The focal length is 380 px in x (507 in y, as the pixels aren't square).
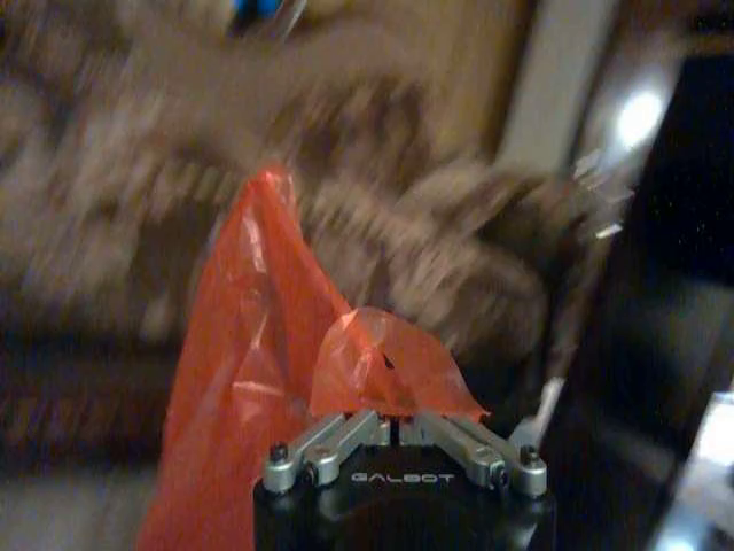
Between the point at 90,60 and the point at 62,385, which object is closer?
the point at 90,60

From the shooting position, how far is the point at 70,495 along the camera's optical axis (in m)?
0.532

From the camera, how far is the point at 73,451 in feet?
1.766

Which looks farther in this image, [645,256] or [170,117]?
[645,256]

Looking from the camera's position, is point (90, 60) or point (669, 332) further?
point (669, 332)

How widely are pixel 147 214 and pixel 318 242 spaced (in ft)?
0.787

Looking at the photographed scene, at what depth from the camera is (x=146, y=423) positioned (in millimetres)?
587

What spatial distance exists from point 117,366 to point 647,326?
30.94 inches

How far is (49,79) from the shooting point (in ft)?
1.287

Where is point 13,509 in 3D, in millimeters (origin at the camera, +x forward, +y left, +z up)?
(492, 476, -228)

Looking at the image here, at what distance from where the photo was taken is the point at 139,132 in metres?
0.437

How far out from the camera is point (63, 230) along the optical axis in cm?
40.6

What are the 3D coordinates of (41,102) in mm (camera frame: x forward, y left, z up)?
(385, 344, 138)

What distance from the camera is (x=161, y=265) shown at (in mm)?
468

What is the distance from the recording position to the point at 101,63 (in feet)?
1.392

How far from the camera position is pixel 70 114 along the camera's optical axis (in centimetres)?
39.9

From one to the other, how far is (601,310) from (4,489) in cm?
89.5

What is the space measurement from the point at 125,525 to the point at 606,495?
719mm

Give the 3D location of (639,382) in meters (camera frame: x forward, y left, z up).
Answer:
(0.553, -0.398, -0.115)

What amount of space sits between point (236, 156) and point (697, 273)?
65.7 cm

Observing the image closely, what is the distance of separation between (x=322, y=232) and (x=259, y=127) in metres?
0.150
